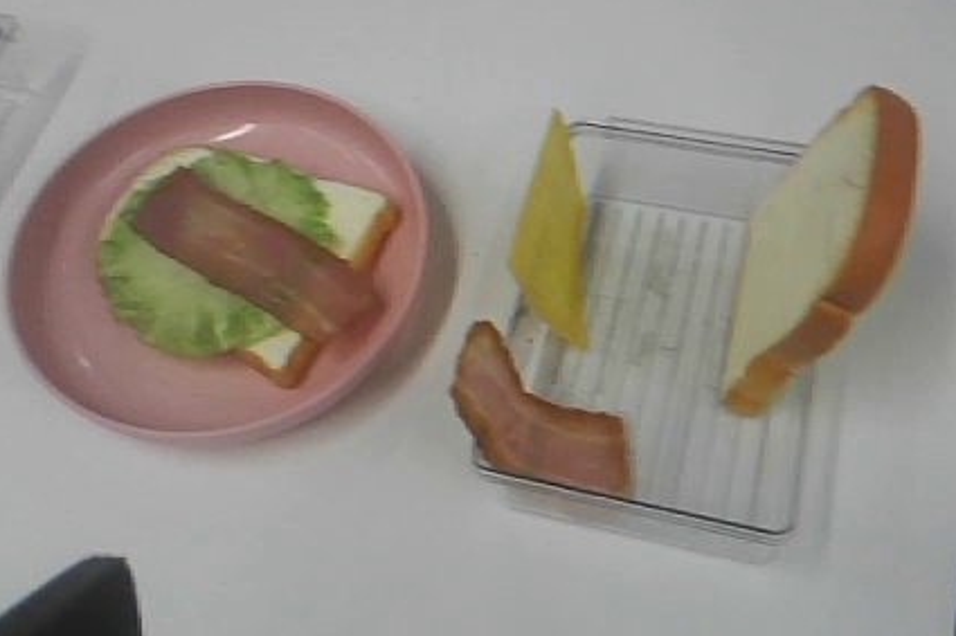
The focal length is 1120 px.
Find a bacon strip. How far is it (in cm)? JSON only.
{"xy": [226, 241], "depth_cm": 54.3}
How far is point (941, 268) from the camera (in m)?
0.541
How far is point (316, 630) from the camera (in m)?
0.479
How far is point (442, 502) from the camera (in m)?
0.503
